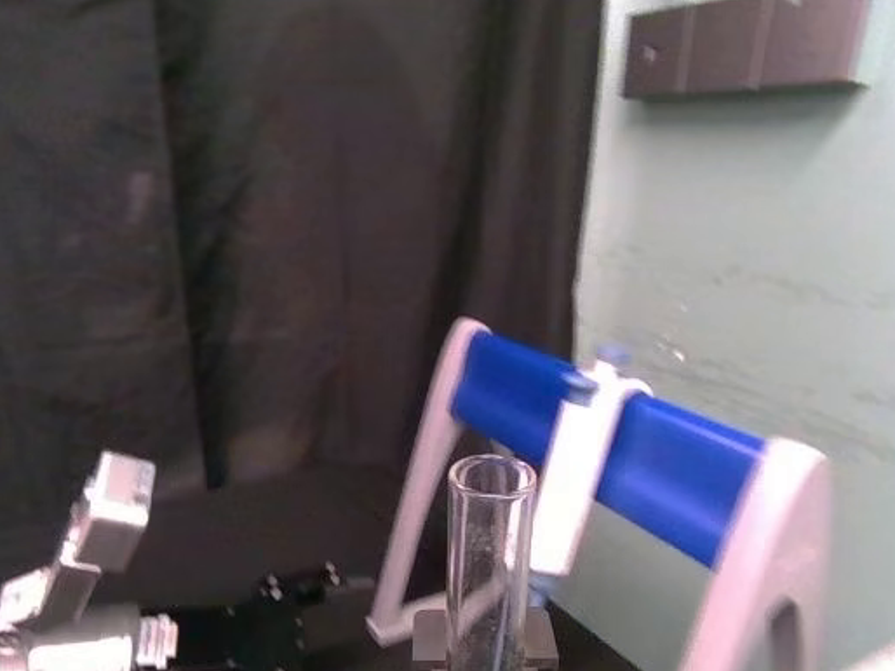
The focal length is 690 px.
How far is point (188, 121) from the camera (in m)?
0.681
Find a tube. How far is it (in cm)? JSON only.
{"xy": [491, 567], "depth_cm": 12.8}
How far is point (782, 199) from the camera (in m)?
0.695
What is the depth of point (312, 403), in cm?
87.3
